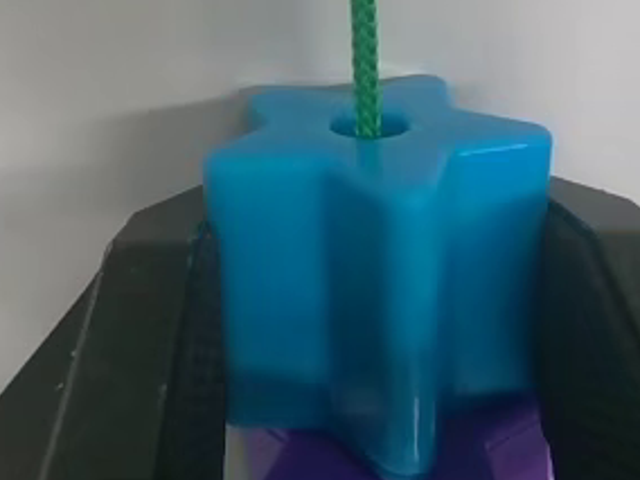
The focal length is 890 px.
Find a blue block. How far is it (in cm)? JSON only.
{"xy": [379, 260], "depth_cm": 7.6}
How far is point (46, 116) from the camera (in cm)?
10.4
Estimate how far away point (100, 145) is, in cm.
10.5
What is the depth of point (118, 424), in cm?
6.1
